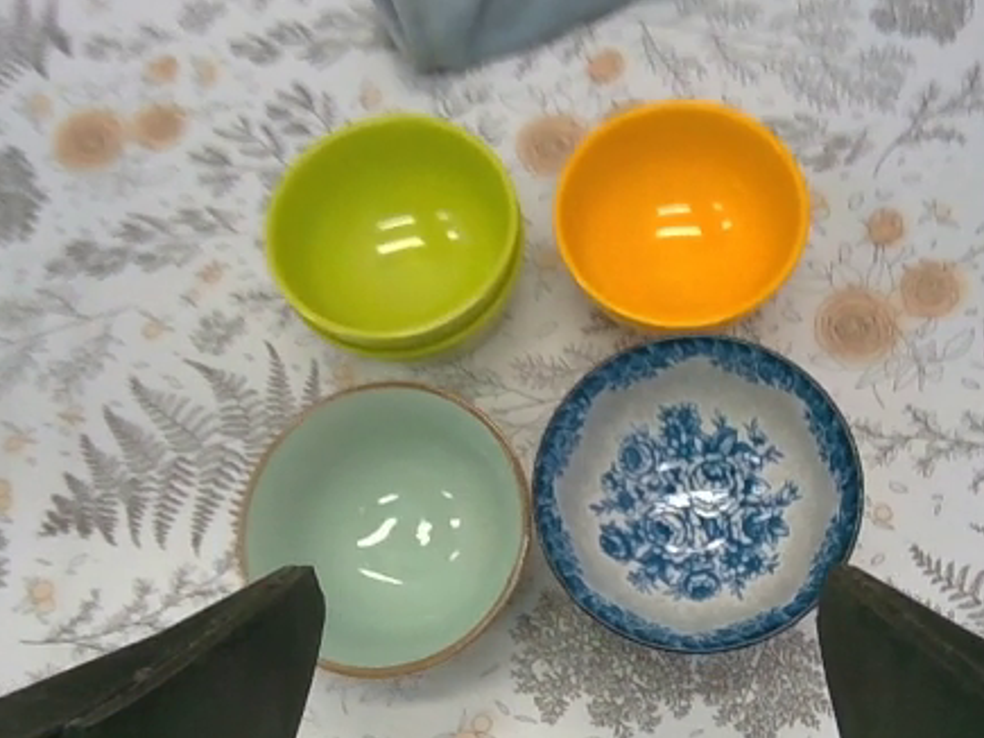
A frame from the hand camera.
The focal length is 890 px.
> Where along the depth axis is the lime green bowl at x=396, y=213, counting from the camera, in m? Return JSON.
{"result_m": 0.421}
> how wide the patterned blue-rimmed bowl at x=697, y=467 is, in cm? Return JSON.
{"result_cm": 11.8}
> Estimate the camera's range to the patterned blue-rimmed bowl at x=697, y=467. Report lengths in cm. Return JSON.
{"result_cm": 37.0}
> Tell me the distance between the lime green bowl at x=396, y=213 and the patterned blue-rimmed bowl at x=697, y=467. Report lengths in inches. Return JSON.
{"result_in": 7.4}
